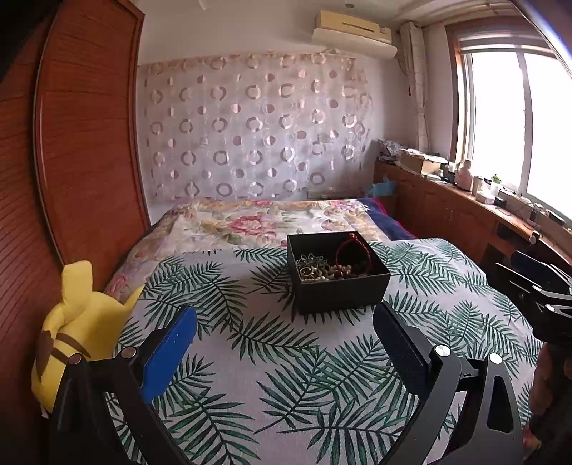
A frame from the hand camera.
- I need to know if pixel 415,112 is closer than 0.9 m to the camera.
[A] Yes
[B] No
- B
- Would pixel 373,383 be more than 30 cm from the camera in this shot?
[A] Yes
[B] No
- B
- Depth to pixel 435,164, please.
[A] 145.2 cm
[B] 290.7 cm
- A
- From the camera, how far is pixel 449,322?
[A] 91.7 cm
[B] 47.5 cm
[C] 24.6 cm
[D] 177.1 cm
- C
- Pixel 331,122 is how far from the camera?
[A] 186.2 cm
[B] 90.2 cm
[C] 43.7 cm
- A
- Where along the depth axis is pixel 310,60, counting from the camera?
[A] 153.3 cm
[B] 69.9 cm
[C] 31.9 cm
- A
